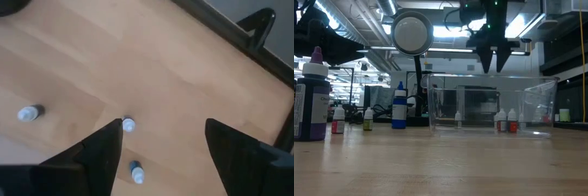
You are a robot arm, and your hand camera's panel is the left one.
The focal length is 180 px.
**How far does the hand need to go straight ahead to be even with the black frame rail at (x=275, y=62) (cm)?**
21.9 cm

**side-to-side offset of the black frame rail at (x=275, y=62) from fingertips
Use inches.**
right: 8.3 in

